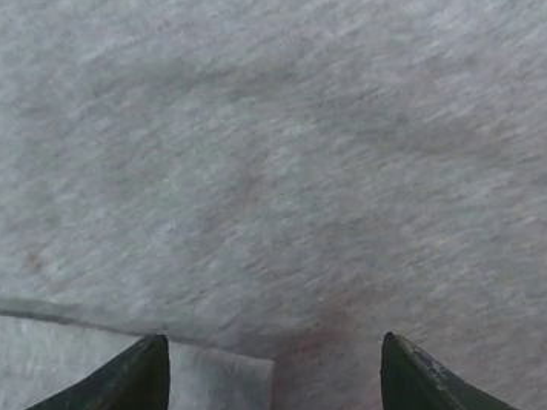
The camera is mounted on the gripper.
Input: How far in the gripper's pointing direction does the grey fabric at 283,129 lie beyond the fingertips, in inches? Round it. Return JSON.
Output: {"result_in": 2}
